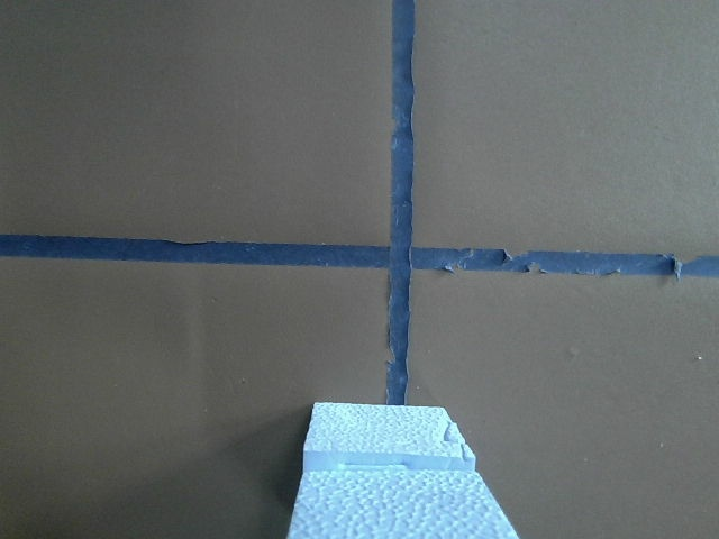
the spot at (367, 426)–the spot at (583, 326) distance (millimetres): 110
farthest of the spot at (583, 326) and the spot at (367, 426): spot at (583, 326)
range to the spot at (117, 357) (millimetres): 233
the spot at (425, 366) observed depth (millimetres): 237
